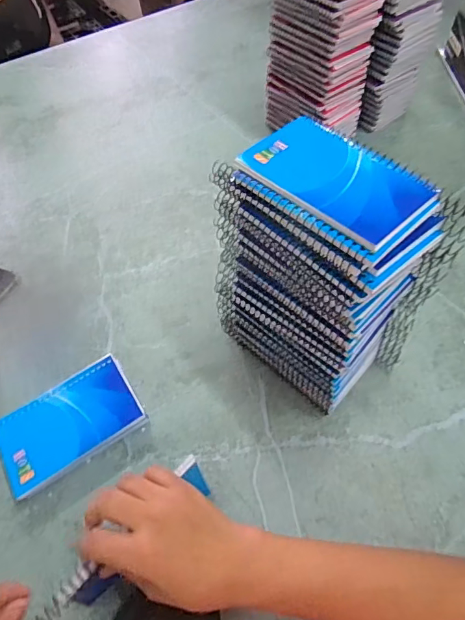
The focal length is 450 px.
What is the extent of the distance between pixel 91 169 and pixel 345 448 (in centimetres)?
57.3

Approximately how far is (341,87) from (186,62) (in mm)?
427

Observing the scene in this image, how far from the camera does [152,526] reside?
1.090ft

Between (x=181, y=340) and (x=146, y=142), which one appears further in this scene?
(x=146, y=142)

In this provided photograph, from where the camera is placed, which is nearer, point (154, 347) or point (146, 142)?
point (154, 347)

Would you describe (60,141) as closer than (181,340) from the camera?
No

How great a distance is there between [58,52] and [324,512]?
1.06 m

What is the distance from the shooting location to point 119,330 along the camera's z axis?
554mm

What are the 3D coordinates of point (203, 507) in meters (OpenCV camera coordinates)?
(-0.021, 0.142, 0.353)

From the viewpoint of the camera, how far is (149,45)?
0.97m

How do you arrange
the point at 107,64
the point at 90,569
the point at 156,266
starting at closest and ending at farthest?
the point at 90,569, the point at 156,266, the point at 107,64

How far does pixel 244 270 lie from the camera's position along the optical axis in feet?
1.37

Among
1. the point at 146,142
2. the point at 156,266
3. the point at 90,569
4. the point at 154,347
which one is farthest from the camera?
the point at 146,142

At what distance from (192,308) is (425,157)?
46.2cm

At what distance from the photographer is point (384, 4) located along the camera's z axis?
564 millimetres

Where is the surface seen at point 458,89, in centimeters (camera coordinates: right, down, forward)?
(42.2, -40.9, 77.6)

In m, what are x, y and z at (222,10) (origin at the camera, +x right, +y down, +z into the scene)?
(-0.026, -0.749, 1.022)

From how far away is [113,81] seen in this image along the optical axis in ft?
2.87

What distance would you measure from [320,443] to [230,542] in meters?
0.16

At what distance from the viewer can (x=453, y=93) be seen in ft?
2.60

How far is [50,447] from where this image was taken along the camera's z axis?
0.46 m

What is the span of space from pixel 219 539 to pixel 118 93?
810mm

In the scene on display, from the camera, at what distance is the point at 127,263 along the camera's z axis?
611 mm
